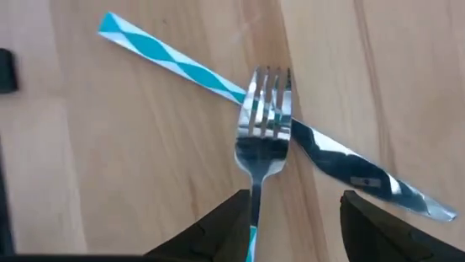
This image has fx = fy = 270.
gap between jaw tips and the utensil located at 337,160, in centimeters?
4.7 cm
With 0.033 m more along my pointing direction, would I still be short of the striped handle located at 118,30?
yep
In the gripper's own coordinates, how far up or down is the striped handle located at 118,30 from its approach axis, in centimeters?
up: 6.7 cm
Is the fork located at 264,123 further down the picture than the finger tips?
nope
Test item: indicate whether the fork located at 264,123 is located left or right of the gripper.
left
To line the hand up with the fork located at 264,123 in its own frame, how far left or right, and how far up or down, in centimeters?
left: 1.3 cm, up: 2.3 cm
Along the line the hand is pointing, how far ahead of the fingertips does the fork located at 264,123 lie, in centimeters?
3.3 cm
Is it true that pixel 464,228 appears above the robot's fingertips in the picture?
nope
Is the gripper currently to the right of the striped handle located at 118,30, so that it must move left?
yep
